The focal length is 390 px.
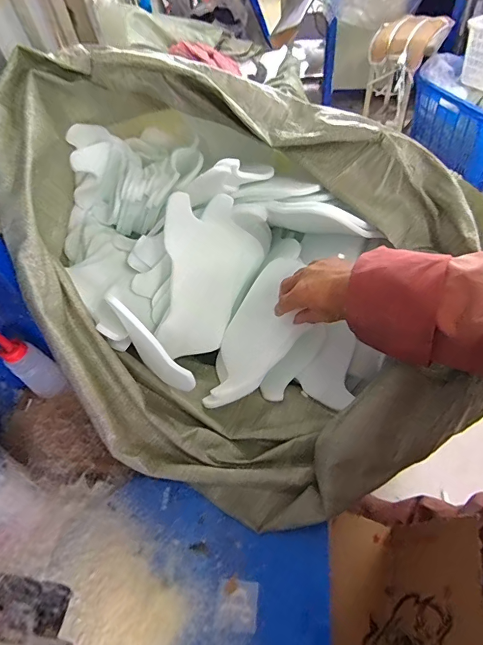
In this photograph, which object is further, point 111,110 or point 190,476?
point 111,110

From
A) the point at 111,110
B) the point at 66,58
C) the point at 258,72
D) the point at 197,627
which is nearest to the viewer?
the point at 197,627

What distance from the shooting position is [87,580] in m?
0.461

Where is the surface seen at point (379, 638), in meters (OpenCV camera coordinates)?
(0.156, 0.358, 0.434)

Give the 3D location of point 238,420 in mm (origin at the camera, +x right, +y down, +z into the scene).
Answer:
(-4, 135, 538)

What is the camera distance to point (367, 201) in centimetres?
55.5

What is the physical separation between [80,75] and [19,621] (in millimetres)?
567

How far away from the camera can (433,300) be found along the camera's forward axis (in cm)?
37.8

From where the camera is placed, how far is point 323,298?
0.443 metres

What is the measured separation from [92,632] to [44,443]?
0.252 meters

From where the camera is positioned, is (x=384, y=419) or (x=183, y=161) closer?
(x=384, y=419)

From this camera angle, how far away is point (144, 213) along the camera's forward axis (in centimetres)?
65.9

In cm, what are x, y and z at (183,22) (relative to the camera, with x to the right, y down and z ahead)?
(-27.7, -143.7, 192.1)

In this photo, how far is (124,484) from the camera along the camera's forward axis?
1.711ft

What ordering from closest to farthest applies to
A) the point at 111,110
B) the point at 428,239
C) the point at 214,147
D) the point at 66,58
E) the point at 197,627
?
the point at 197,627 → the point at 66,58 → the point at 428,239 → the point at 111,110 → the point at 214,147

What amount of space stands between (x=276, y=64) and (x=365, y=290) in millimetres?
2000

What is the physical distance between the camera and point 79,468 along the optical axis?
54.6cm

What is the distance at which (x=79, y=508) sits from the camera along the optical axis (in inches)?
19.95

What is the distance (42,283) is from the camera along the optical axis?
0.447m

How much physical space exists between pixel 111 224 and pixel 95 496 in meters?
0.453

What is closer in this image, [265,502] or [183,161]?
[265,502]

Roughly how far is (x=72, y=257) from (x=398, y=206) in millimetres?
510

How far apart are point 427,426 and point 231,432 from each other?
0.240m
